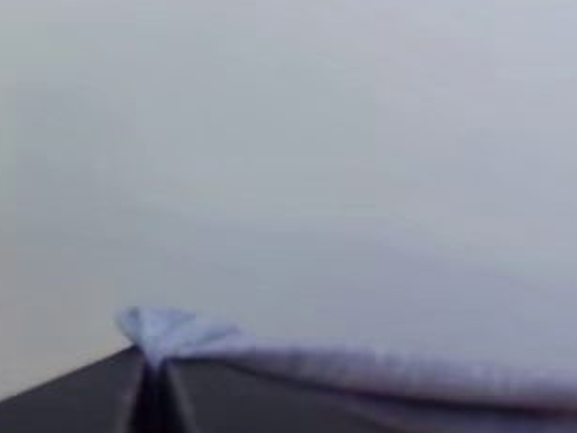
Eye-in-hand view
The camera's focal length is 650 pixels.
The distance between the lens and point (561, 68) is 38.4 cm.
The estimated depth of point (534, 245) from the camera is 45.0 cm.
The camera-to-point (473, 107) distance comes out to 39.6 cm.
